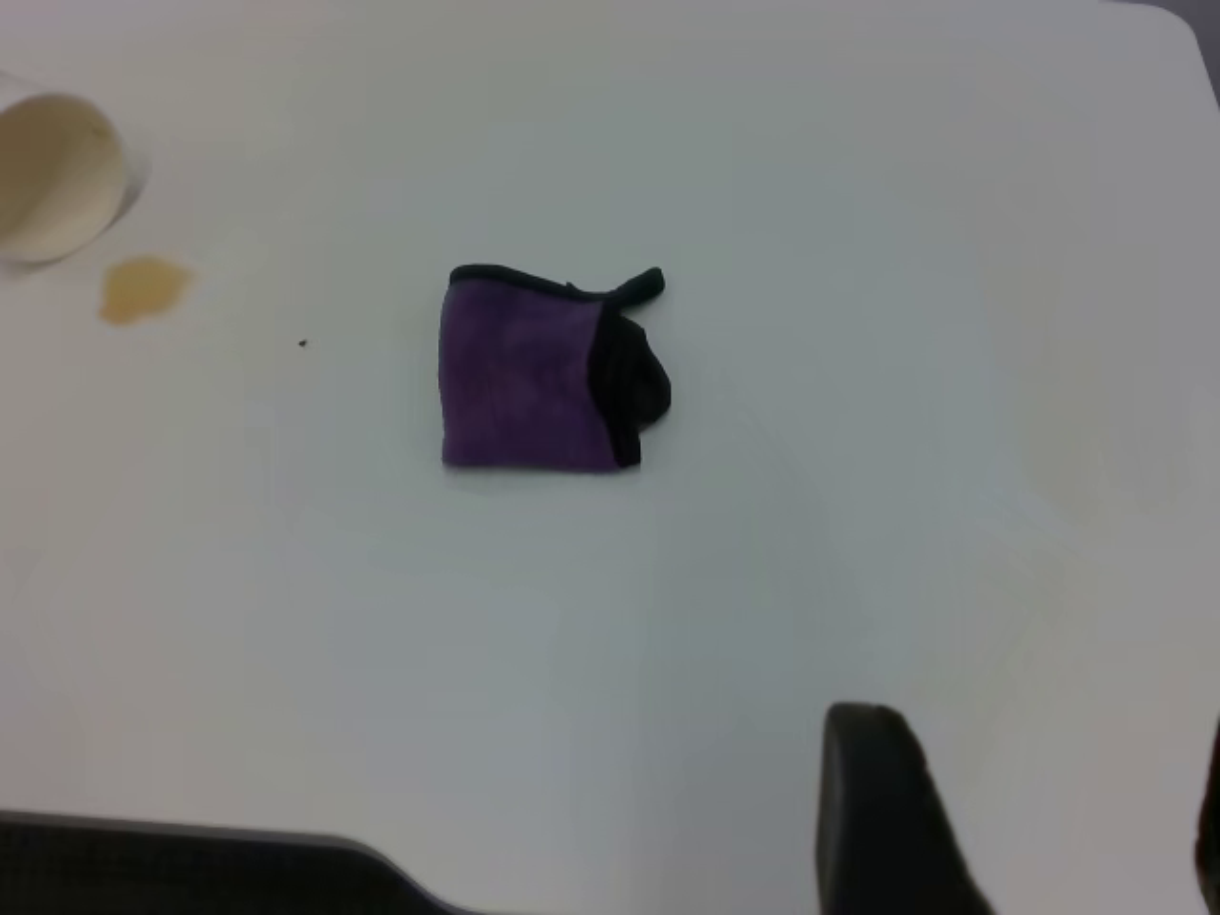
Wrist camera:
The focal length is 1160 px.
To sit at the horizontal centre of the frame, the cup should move right.
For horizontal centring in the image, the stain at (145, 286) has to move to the right.
